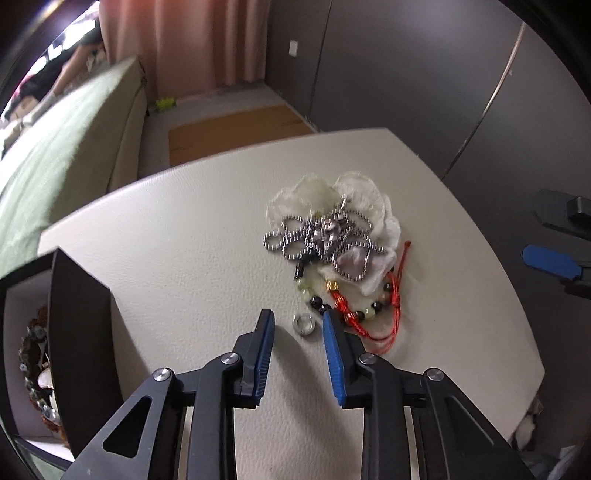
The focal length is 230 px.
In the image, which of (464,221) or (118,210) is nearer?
(118,210)

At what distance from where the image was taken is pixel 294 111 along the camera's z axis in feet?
3.543

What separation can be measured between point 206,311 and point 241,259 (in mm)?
40

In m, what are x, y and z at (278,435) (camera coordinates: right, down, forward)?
(-0.010, 0.096, 0.095)

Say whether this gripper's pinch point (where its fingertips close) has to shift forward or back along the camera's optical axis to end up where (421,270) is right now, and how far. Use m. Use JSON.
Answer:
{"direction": "forward", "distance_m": 0.023}

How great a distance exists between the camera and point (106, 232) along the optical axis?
138 millimetres

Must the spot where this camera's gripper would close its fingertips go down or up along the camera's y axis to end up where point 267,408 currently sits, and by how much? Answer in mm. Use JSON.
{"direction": "down", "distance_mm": 47}

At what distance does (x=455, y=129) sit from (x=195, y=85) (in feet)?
4.717

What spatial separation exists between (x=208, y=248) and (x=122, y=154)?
63.4cm

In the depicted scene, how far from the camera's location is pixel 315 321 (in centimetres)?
12.9

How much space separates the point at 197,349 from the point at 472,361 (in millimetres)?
192

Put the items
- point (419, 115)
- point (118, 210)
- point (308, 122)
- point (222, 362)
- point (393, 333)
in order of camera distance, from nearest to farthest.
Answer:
point (222, 362) < point (393, 333) < point (118, 210) < point (419, 115) < point (308, 122)

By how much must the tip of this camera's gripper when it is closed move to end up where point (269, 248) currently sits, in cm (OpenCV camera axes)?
(-1.8, -4.0, 1.7)

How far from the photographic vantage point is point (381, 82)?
0.541 metres

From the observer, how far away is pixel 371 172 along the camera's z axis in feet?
0.645

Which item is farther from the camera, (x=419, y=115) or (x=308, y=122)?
(x=308, y=122)

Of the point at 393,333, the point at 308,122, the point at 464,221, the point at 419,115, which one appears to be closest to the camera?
the point at 393,333

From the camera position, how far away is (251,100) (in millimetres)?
1119

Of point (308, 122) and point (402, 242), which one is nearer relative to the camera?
point (402, 242)

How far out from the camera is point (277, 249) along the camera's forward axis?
0.489 feet

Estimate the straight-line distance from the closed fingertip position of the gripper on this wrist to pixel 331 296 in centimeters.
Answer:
2.4

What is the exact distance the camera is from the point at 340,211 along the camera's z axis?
15.6 centimetres

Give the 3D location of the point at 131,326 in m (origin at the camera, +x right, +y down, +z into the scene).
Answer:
(-0.105, 0.044, 0.111)

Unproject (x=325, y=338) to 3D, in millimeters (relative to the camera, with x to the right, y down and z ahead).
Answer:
(14, 40, 106)

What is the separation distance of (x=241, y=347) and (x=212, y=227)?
3.71 inches

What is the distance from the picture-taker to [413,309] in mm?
138

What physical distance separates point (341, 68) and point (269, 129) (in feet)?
1.488
